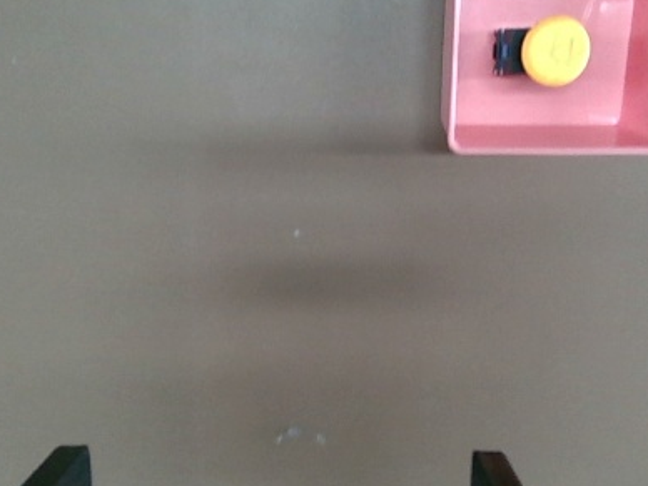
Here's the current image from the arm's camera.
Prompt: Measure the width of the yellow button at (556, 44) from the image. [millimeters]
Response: 40

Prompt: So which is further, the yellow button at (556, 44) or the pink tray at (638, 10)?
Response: pink tray

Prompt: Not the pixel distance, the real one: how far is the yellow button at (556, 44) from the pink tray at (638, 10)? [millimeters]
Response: 106

